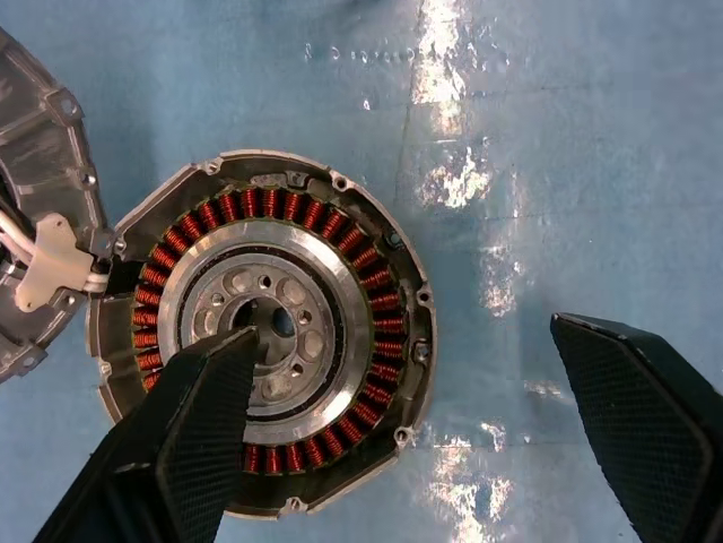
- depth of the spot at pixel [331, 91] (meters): 0.140
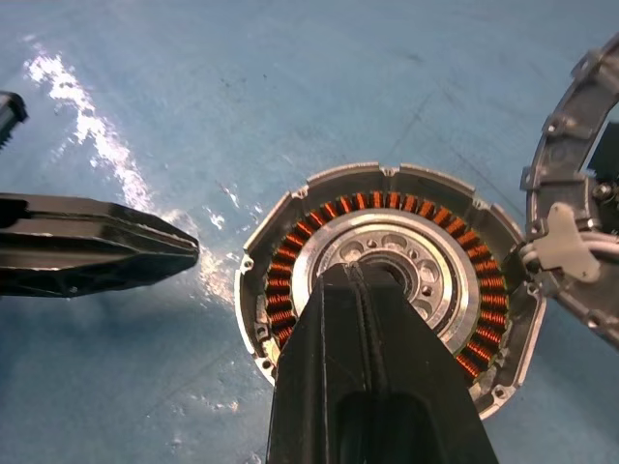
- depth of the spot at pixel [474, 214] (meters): 0.136
